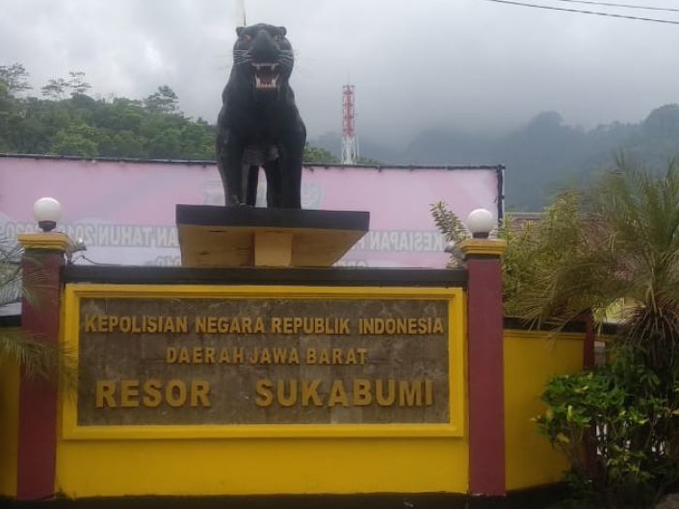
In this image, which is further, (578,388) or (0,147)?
(0,147)

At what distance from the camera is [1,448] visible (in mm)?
6752

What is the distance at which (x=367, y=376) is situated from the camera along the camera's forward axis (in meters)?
6.98

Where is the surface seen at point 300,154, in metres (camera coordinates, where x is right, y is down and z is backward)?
(-0.33, -0.84, -8.10)

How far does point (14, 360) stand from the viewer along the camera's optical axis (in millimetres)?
6699

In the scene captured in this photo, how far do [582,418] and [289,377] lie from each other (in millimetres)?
2069

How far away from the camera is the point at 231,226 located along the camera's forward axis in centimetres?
733

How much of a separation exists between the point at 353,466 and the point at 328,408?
0.45 meters

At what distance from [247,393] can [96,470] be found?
1.18 meters

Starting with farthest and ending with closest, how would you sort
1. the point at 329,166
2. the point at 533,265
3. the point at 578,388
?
the point at 329,166, the point at 533,265, the point at 578,388

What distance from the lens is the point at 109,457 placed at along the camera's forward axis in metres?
6.66

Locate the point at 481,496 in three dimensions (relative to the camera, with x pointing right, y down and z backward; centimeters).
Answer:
(102, 175, -688)

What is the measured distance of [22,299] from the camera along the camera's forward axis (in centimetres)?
661

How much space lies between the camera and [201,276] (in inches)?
272

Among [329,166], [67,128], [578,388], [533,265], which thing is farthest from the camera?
[67,128]

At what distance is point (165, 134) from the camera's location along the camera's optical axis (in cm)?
3587

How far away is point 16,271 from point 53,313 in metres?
0.38

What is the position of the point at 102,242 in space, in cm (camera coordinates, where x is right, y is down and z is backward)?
(-338, -16, -1361)

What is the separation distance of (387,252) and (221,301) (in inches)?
291

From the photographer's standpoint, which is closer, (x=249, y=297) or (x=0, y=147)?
(x=249, y=297)

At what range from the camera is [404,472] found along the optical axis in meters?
6.90

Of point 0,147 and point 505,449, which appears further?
point 0,147

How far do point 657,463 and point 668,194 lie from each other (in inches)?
75.4
